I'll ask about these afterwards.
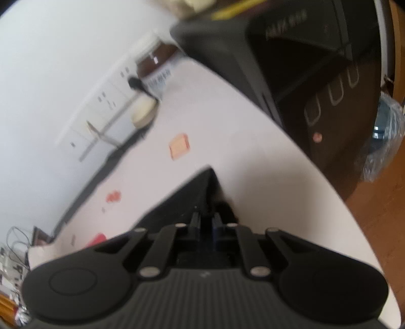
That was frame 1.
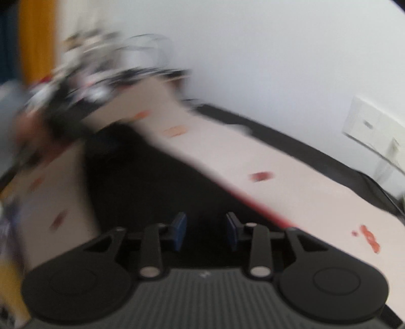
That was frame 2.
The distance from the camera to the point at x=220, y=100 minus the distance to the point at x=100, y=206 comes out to 20.7 centimetres.
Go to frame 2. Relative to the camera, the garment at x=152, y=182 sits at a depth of 29.2 centimetres.
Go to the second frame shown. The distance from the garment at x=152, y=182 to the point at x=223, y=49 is 34.8 centimetres.
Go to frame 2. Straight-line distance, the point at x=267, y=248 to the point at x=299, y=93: 36.2 centimetres.
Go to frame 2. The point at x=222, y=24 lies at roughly 33.5 centimetres from the camera.
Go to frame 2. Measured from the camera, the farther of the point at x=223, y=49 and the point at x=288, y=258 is the point at x=223, y=49.
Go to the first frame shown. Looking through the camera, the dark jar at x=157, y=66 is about 27.8 centimetres away.
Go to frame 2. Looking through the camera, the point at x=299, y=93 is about 32.4 centimetres away.
